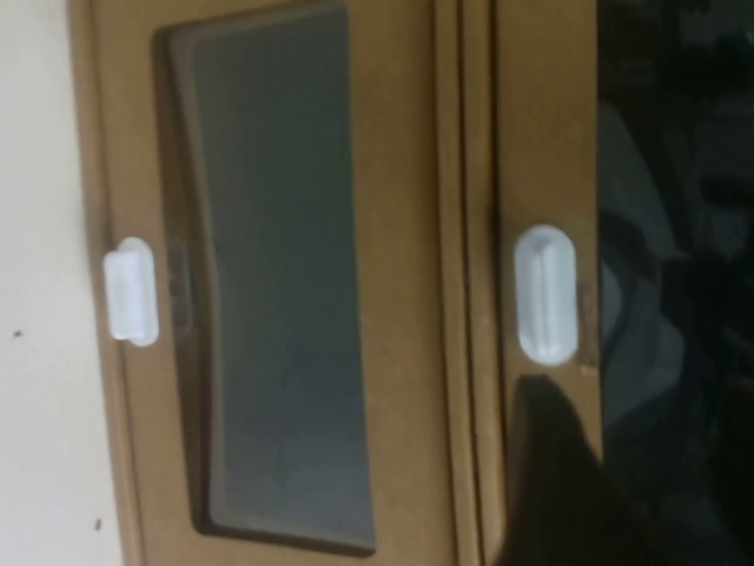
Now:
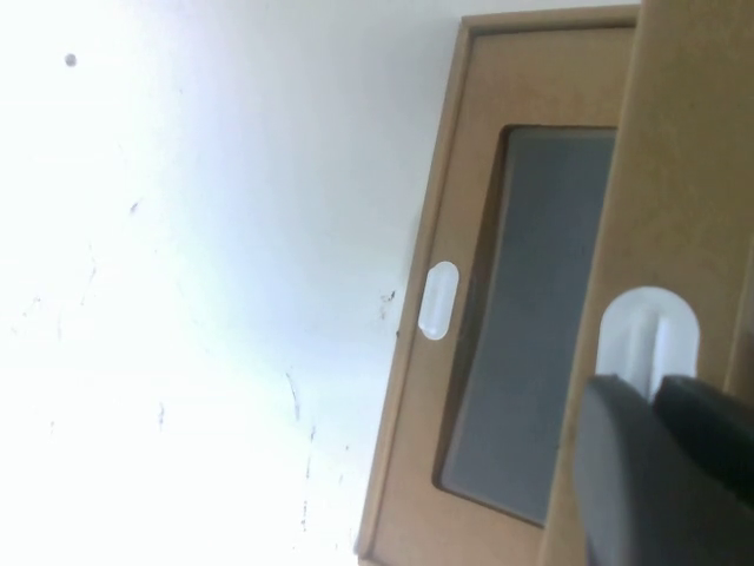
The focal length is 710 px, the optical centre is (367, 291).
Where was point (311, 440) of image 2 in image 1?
out of view
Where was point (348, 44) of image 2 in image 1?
out of view
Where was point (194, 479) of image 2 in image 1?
out of view
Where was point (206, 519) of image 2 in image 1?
out of view
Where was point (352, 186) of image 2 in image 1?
out of view
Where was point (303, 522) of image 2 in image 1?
out of view
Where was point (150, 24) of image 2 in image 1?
out of view
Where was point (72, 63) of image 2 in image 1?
out of view
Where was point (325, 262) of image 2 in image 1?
out of view
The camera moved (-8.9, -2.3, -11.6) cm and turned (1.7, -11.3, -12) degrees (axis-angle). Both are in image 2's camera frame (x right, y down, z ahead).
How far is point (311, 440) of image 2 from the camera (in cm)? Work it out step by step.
In image 1: out of view, so can't triangulate
Depth by eye ≈ 33.4 cm
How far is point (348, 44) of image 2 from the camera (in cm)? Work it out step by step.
In image 1: out of view, so can't triangulate
Depth by eye ≈ 31.7 cm
